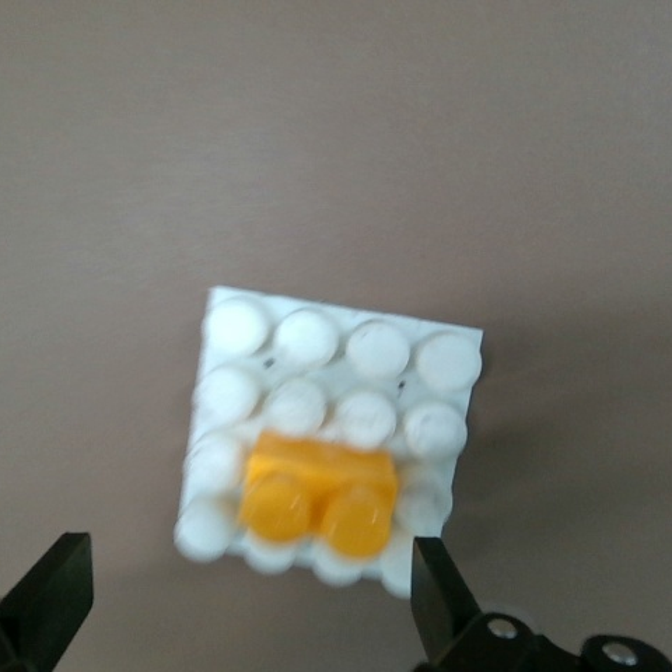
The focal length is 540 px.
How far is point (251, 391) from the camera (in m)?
0.242
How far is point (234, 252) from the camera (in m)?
0.255
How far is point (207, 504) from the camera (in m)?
0.253
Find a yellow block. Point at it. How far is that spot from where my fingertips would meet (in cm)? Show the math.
Where the fingertips would meet: pixel (254, 547), depth ≈ 16.4 cm
Yellow block: pixel (307, 486), depth ≈ 21.8 cm
Ahead = object depth − fingertip depth = 21.8 − 16.4 = 5.4 cm
Right of the fingertips ≈ 1.8 cm
Down from the fingertips ≈ -0.4 cm
Straight-line distance = √(ahead² + right² + down²) = √(5.4² + 1.8² + (-0.4)²) = 5.7 cm
